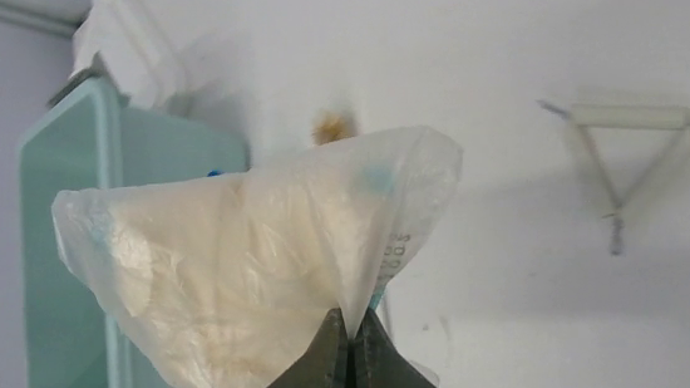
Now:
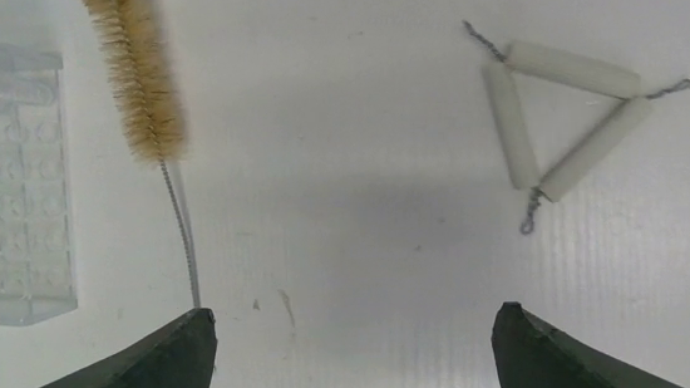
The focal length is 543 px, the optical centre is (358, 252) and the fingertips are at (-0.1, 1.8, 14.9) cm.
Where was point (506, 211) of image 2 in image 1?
[596, 237]
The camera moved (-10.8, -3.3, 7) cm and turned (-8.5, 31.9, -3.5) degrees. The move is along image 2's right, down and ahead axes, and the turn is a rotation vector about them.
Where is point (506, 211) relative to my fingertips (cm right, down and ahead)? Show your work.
Match in image 1: (596, 237)
Lens distortion: small
With the camera's turn undone = (596, 237) rotated by (8.5, -31.9, 3.5) degrees = (283, 162)
Disparity in x = 283 − 506 = -223 px
Pixels from centre = 283 − 358 = -75 px
Depth = (focal length × move right − pixels from centre × move ahead) / disparity = (543 × (-10.8) − (-75) × 7) / (-223) = (-5864.4 − (-525)) / (-223) = -5339.4 / (-223) = 23.9 cm
Right of the camera = (x − centre x) × depth / focal length = (506 − 358) × 23.9 / 543 = 6.5 cm
Down from the camera = (y − centre y) × depth / focal length = (211 − 252) × 23.9 / 543 = -1.8 cm
Offset = (right, down, depth) − fingertips = (6.5, -1.8, 23.9) − (-0.1, 1.8, 14.9) = (6.6, -3.6, 9.0) cm
Would the fingertips close on that exact spot? no
